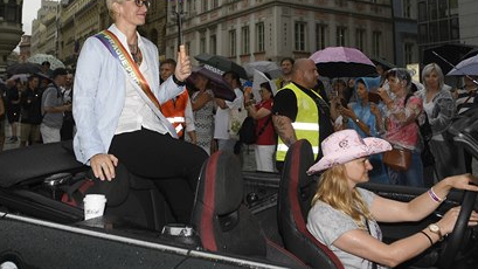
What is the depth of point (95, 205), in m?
2.193
